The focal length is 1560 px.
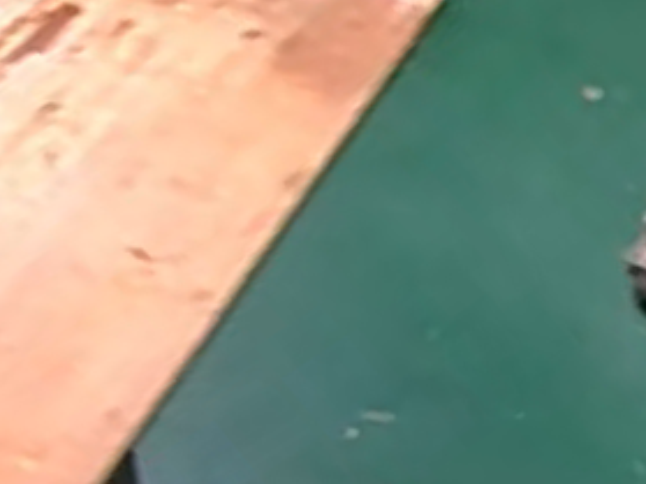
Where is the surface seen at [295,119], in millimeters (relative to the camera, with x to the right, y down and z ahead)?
(-17, -79, 1027)

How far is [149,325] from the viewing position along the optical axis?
0.911m

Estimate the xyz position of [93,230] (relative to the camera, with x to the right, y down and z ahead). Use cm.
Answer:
(-13.7, -0.6, 96.3)

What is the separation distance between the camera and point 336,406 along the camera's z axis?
1.688m

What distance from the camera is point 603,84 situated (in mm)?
2079

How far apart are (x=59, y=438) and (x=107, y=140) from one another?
8.78 inches

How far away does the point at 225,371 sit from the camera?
1655 mm

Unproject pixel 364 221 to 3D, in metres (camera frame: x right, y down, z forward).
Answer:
(0.054, -0.026, 1.985)

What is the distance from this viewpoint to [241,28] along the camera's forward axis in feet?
3.572

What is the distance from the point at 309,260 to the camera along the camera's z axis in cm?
184.2

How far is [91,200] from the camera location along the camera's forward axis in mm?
981

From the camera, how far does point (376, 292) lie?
1841 millimetres

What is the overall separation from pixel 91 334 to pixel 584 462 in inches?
35.36

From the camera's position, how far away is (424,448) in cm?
169.0

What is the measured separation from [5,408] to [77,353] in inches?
2.25

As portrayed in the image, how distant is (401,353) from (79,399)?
917 mm
